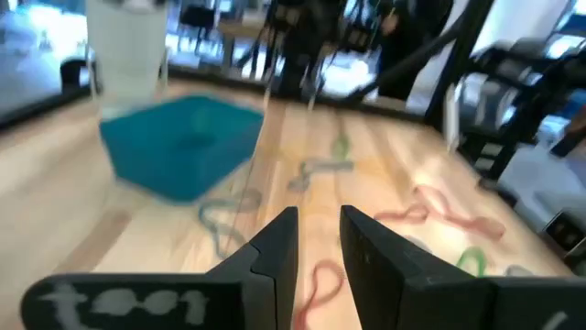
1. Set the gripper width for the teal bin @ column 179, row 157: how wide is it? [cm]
18.8 cm
